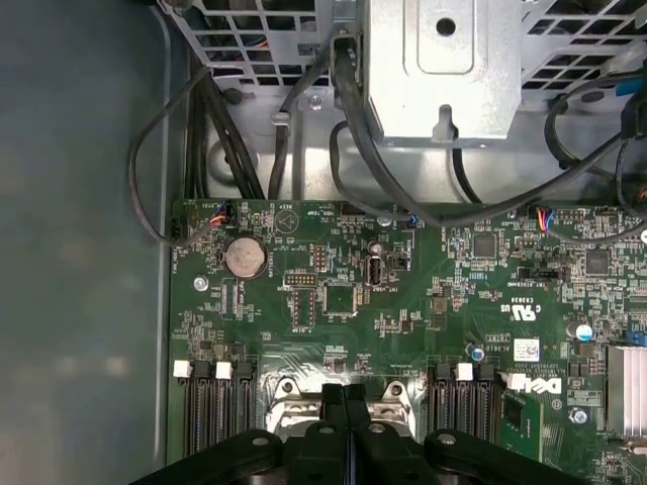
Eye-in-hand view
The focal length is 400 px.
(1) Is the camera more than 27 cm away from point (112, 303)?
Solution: No
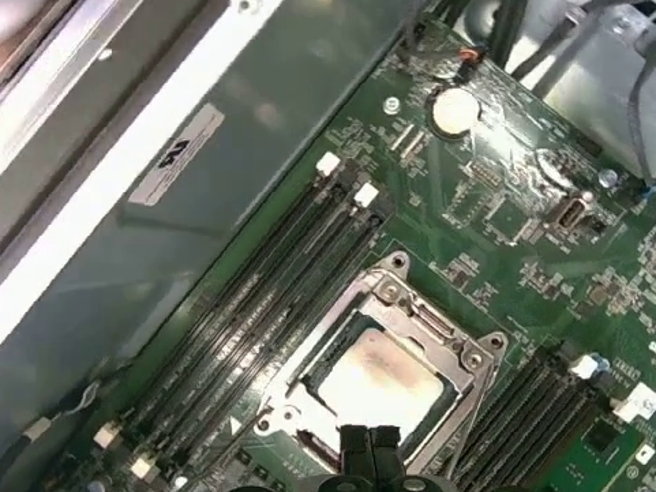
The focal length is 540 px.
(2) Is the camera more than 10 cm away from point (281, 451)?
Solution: Yes
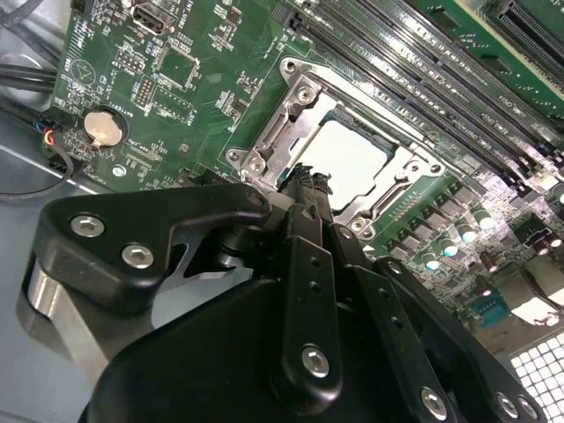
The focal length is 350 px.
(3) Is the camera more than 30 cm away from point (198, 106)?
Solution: No
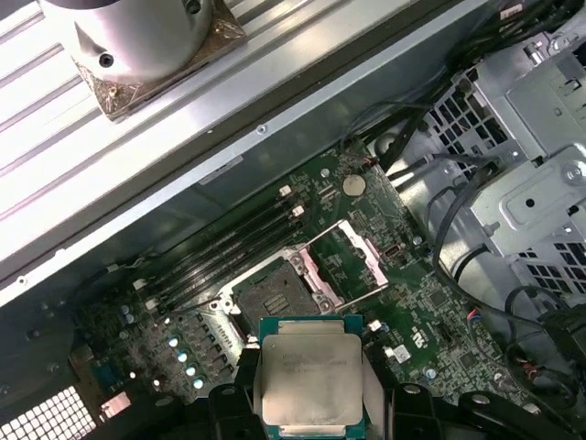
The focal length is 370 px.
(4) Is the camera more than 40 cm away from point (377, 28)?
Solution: No
